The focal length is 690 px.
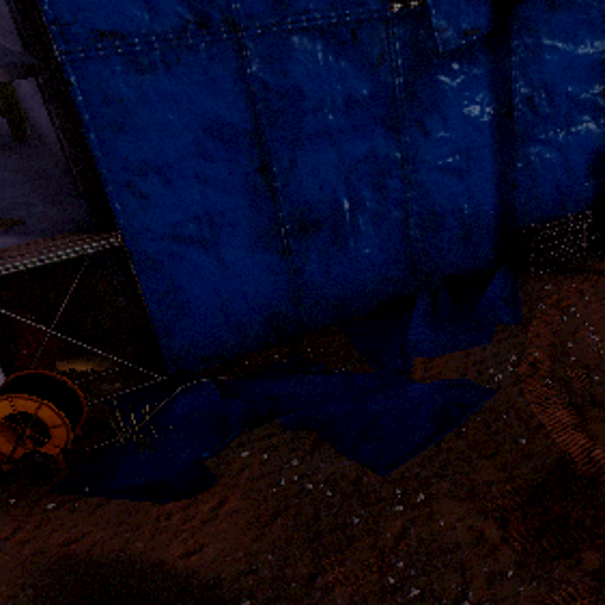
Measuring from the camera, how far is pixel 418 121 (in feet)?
66.3

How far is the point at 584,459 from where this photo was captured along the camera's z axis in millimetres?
13021

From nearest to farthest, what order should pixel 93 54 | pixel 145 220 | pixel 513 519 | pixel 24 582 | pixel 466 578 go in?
pixel 466 578 → pixel 513 519 → pixel 24 582 → pixel 93 54 → pixel 145 220

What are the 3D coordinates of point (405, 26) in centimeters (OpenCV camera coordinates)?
(294, -721, 1928)

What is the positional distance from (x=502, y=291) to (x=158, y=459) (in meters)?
11.2

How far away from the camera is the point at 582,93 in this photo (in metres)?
22.0

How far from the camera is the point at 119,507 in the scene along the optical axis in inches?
591

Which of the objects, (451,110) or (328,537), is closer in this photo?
(328,537)

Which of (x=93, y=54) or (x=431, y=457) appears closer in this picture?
(x=431, y=457)

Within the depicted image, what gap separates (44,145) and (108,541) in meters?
19.8

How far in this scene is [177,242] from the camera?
61.6ft

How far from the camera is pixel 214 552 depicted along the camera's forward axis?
514 inches

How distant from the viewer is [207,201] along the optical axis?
18.8 meters

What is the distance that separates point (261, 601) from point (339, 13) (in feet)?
46.5

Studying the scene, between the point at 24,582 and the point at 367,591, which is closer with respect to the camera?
the point at 367,591

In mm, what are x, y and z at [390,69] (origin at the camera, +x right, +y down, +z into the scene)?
(2566, -6146, 19464)

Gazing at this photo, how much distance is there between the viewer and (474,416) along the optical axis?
1525cm

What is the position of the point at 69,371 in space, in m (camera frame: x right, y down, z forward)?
(-6.27, 2.13, 21.23)

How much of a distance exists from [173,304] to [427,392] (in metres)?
7.11

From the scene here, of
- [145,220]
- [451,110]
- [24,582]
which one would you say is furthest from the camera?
[451,110]

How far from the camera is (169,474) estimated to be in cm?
1561

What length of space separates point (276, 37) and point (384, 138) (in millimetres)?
3804

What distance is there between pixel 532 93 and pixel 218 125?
32.1ft
